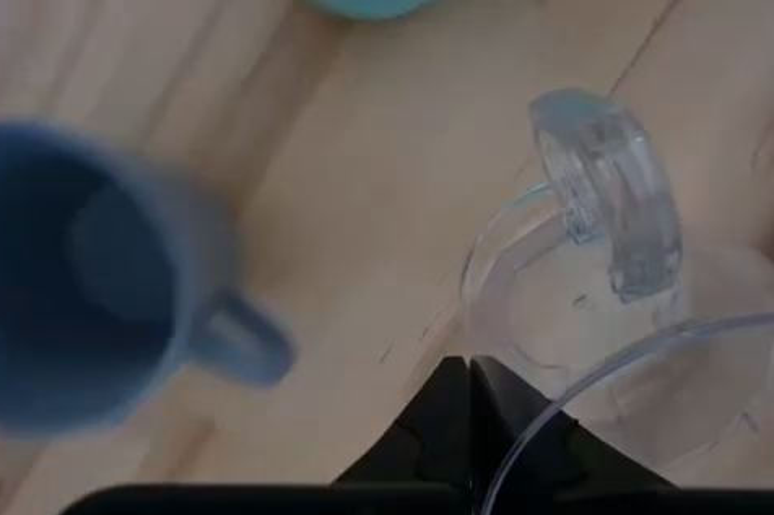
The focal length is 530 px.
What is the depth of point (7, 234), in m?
0.18
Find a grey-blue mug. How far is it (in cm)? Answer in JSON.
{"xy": [34, 278], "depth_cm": 19.7}
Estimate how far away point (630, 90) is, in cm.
24.6
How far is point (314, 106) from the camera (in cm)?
23.0
